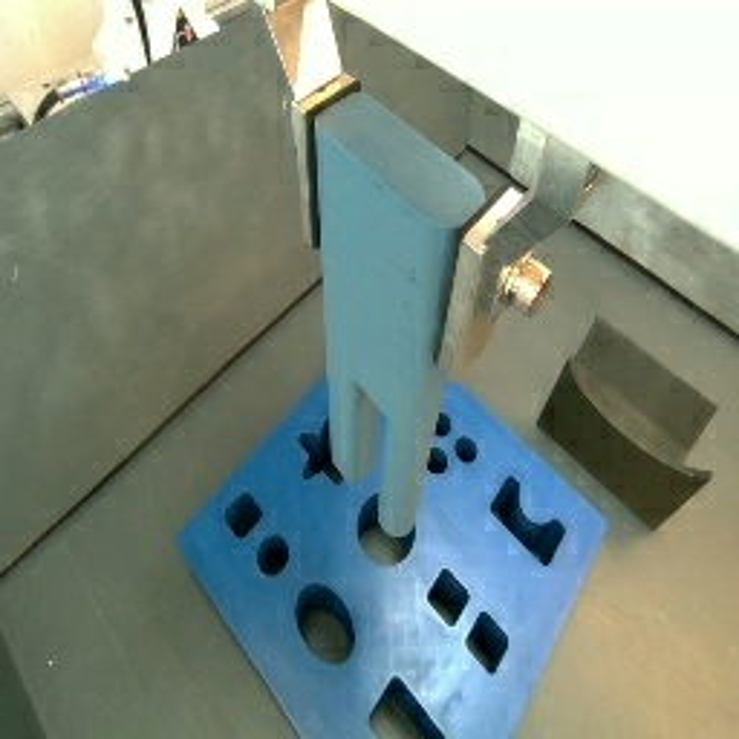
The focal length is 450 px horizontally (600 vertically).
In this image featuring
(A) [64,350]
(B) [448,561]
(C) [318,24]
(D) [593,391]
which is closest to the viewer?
(C) [318,24]

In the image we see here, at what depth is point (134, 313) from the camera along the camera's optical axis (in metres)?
0.40

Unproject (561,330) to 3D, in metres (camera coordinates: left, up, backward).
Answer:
(-0.221, 0.035, -0.496)

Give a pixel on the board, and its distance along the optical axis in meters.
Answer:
(405,601), 0.314 meters

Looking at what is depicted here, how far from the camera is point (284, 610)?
0.31 metres

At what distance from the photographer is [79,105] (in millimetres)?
360

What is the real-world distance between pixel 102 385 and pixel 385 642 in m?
0.28

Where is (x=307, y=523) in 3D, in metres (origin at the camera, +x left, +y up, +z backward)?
(0.040, -0.084, -0.336)

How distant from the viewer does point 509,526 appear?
1.231ft

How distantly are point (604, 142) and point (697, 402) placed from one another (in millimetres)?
432

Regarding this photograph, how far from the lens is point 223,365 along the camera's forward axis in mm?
454

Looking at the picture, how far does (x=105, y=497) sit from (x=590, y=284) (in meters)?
0.54

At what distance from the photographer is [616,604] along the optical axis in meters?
0.36

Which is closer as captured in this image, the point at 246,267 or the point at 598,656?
the point at 598,656

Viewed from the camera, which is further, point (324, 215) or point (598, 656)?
point (598, 656)

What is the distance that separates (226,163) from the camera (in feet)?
1.44

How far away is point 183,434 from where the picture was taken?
1.379 ft

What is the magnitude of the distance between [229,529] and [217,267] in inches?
7.99
